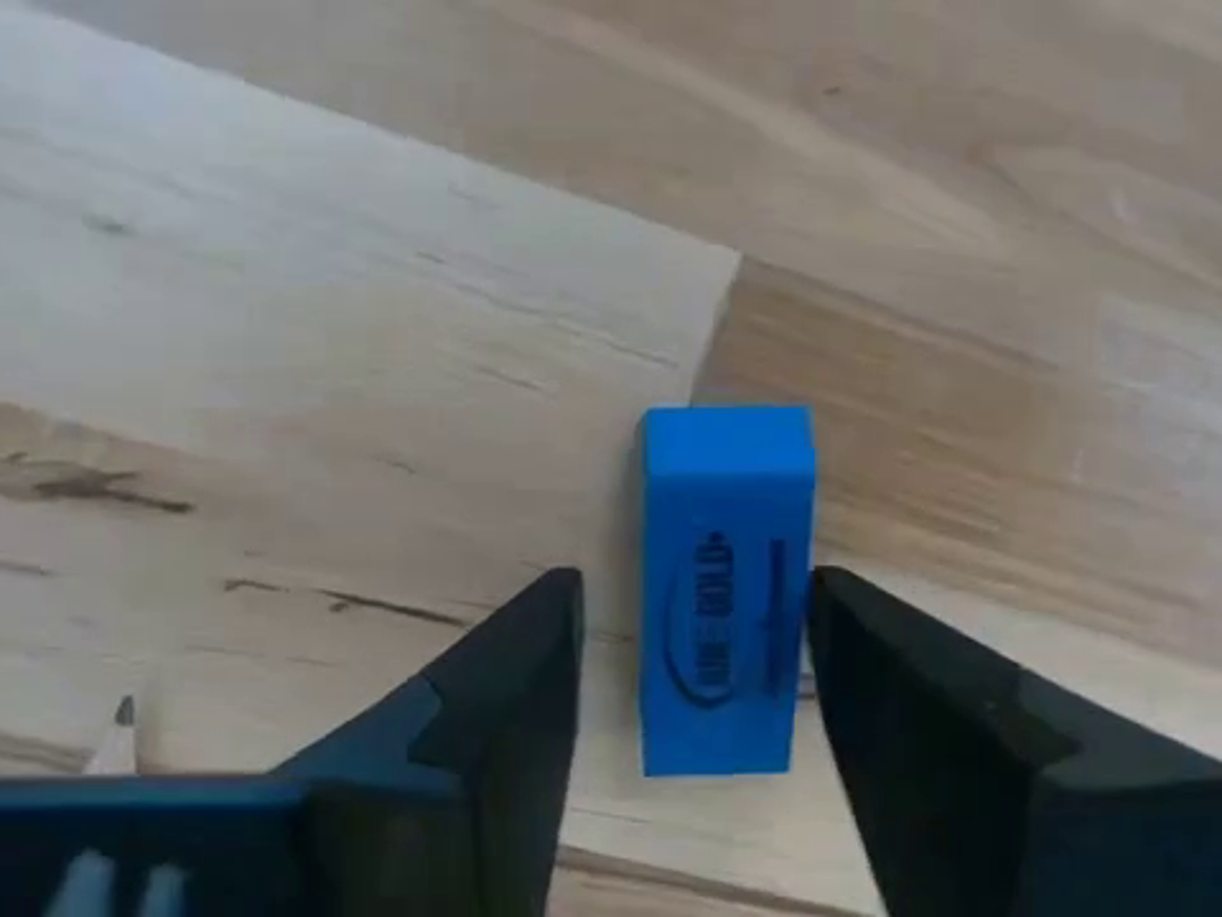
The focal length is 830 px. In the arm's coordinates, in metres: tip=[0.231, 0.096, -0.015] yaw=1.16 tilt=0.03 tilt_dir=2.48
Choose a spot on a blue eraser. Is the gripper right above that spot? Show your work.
Blue eraser: at (726, 454)
Going straight down, the gripper lands at: (706, 601)
Error right in the image ≈ 0.001 m
Error up in the image ≈ 0.022 m
Image right, in the arm's axes = (cos(yaw), sin(yaw)) = (cos(1.16), sin(1.16)) = (0.399, 0.917)
Image up, in the arm's axes = (-sin(yaw), cos(yaw)) = (-0.917, 0.399)
Move = error right × image right + error up × image up = 0.001 × (0.399, 0.917) + 0.022 × (-0.917, 0.399) = (-0.020, 0.010) m
New position = tip + move = (0.231, 0.096) + (-0.020, 0.010) = (0.211, 0.106) m
Length of the move = √((-0.020)² + 0.010²) = 0.022 m
Lined up (within 0.02 m)? 0.022 ≥ 0.02, so no
